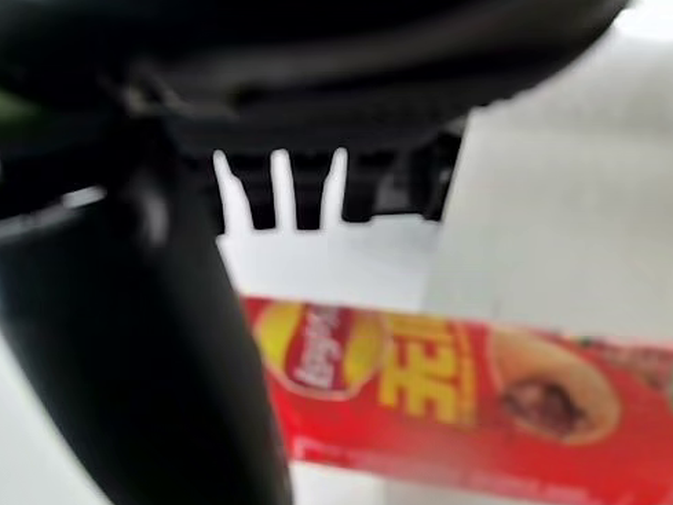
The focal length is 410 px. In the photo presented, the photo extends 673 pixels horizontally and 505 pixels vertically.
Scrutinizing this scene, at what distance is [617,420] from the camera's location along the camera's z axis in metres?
0.142

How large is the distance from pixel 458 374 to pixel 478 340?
0.55 inches

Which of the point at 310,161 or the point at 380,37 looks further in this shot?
the point at 310,161

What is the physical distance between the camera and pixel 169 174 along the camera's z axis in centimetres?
5.8

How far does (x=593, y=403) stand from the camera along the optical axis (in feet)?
0.472

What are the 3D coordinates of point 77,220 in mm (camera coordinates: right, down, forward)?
(-33, -4, 51)

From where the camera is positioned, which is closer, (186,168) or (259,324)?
(186,168)

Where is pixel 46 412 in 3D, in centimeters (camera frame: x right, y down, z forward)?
(-4.7, 2.6, 6.4)

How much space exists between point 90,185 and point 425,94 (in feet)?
0.159

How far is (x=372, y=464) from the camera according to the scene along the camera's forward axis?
0.489ft

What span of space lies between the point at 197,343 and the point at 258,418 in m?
0.025

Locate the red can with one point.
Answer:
[526,405]

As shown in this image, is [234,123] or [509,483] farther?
[509,483]

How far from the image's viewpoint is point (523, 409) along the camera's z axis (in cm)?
14.5

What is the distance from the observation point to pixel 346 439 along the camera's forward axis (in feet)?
0.486

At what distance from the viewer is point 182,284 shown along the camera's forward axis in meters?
0.062

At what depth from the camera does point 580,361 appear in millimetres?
147

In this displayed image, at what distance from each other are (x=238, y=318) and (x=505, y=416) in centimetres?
10.9
